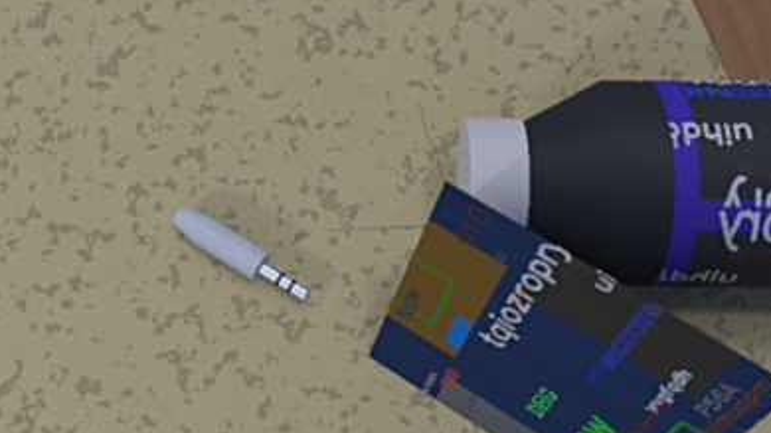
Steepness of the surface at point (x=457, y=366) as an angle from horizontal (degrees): 68
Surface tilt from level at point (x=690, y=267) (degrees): 70
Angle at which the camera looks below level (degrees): 73
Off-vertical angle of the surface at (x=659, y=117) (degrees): 72
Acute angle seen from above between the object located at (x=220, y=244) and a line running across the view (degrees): 31
